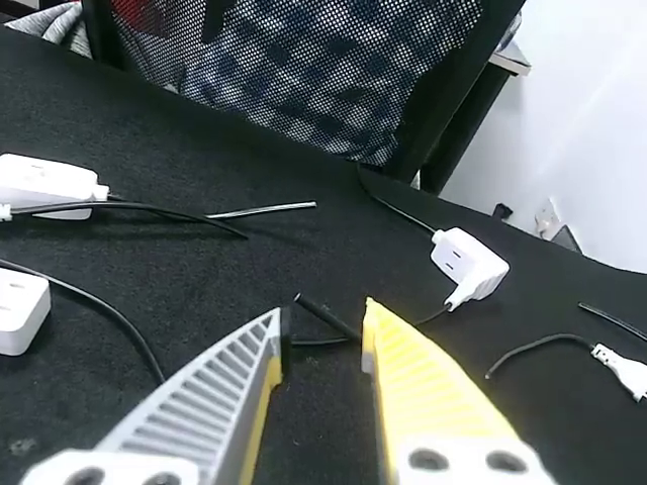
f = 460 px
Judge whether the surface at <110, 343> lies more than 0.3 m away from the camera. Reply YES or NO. NO
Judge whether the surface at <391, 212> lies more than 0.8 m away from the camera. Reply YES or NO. NO
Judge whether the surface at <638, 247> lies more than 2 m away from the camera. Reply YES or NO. NO
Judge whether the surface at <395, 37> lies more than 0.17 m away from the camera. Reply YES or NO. YES
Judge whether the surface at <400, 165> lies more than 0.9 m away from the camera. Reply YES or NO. NO
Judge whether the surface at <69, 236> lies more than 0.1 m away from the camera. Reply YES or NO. YES
